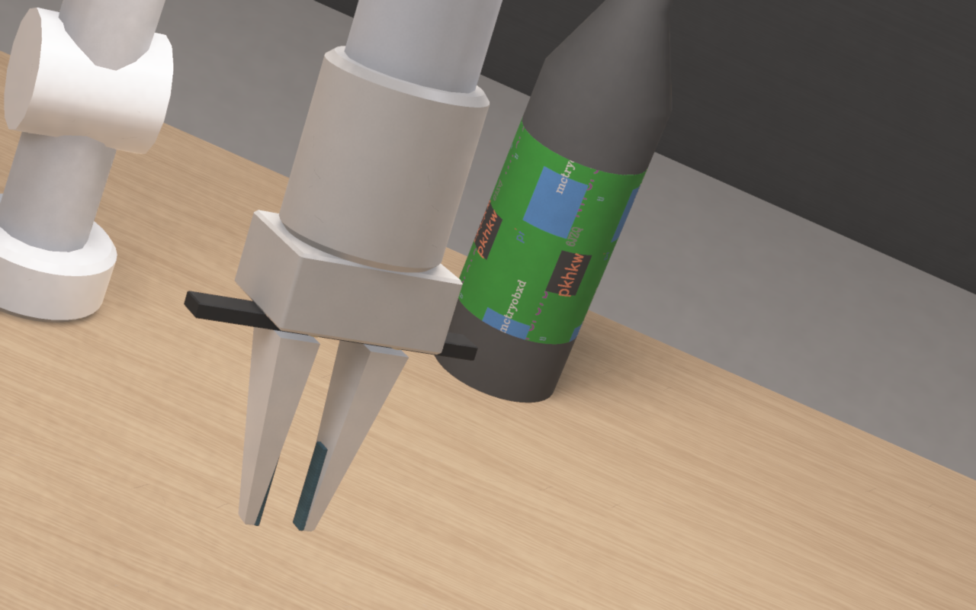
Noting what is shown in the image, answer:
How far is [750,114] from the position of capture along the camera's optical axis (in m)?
3.941

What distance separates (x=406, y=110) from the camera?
858 mm

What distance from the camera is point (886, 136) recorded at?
3896 mm

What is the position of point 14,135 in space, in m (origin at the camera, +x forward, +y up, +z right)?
(1.475, 0.103, -0.286)

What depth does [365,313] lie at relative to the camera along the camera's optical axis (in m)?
0.884

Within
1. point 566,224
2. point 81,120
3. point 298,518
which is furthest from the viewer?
point 566,224

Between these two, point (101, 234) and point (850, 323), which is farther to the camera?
point (850, 323)

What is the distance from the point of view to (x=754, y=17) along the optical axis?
3.888 metres

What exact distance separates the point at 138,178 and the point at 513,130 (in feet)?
7.857

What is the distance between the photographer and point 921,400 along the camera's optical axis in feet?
11.371

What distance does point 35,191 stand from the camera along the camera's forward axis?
1.262 m

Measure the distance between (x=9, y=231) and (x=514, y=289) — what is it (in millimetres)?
281

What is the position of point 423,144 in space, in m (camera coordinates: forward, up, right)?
(0.864, 0.057, -0.023)

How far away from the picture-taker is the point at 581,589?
48.55 inches

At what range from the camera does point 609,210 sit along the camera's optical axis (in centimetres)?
135.0

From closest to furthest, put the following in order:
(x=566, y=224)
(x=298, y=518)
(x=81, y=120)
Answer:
(x=298, y=518)
(x=81, y=120)
(x=566, y=224)

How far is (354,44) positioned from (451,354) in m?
0.130

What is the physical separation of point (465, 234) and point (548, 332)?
2.039m

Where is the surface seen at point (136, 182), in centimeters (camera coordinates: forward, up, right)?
(147.7, 7.4, -21.3)

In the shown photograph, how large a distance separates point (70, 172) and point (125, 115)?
4.4 cm

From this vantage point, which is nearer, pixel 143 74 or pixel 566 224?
pixel 143 74

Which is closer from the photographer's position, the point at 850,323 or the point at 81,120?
the point at 81,120

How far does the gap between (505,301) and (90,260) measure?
23.6cm
